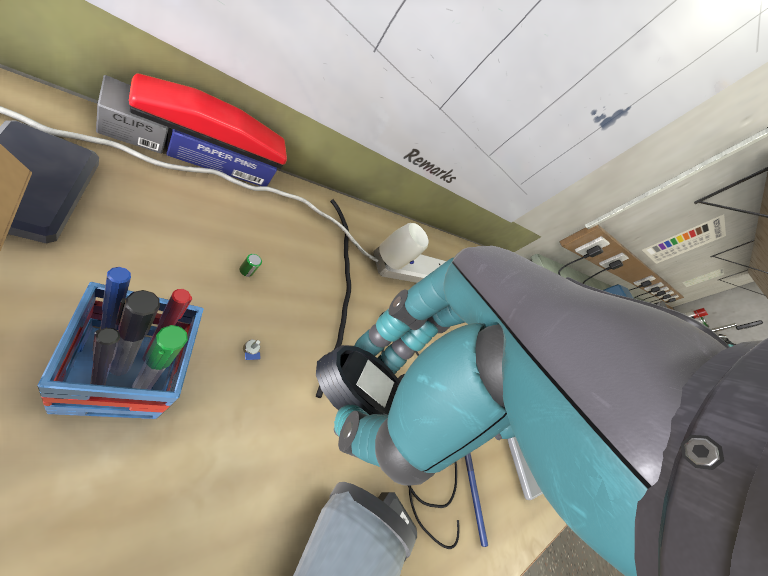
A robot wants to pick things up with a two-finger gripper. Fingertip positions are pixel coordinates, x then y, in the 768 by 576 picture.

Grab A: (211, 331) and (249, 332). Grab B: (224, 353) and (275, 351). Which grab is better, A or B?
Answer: B

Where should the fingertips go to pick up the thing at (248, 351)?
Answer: [[233, 350], [268, 349]]

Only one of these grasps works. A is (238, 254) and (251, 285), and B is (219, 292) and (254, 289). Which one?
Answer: A

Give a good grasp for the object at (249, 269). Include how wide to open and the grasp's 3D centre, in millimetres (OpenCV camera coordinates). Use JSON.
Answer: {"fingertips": [[233, 259], [262, 278]], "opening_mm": 39, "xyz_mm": [-167, -23, 384]}

